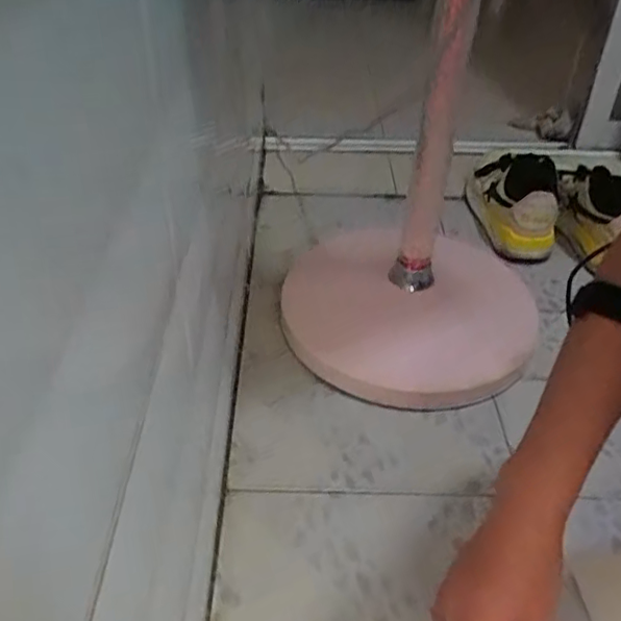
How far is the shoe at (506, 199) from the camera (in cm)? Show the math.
Edge pixels: (511, 151), (511, 260)
Real size across the line of sight ≈ 18.2 cm
Size in the image = 260 - 151 = 109 px
Focal length ≈ 640 px
Distance = focal length × real size / size in the image = 640 × 18.2 / 109 = 106.9 cm
